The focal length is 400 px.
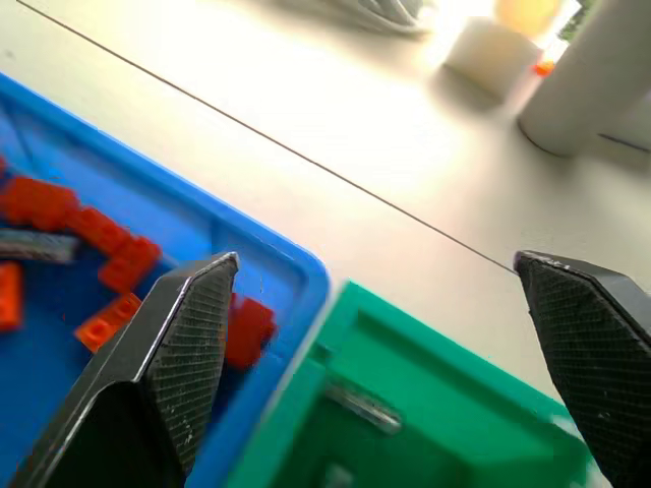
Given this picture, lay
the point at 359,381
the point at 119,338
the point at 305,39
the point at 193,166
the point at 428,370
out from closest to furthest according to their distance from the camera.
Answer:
the point at 119,338, the point at 428,370, the point at 359,381, the point at 193,166, the point at 305,39

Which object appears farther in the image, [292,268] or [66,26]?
[66,26]

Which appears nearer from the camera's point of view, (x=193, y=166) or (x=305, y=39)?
(x=193, y=166)

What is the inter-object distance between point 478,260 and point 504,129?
0.17 m

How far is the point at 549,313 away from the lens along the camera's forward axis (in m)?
0.09

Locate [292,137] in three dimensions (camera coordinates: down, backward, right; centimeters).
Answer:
(-8.1, -30.5, -2.1)

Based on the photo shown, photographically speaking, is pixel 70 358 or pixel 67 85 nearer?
pixel 70 358

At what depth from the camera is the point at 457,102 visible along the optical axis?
0.39 metres

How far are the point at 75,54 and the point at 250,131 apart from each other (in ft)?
0.47

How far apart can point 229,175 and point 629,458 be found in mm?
246

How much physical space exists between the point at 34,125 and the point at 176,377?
0.19 metres

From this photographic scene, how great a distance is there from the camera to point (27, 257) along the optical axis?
198 mm

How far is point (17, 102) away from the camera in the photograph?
0.18 meters

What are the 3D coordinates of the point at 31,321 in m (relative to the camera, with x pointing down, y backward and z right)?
(0.036, -0.183, -0.133)

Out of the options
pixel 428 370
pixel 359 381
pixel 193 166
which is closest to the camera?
pixel 428 370

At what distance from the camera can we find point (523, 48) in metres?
0.38

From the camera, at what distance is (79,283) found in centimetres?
19.9

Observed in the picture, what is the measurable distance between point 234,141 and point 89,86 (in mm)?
108

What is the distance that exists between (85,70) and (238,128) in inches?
4.63

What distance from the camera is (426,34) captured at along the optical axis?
1.477 ft

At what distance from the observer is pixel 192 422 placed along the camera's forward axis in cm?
7.0

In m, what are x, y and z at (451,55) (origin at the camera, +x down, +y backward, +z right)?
(-0.200, -0.422, 0.139)

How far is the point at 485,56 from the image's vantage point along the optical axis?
401 mm
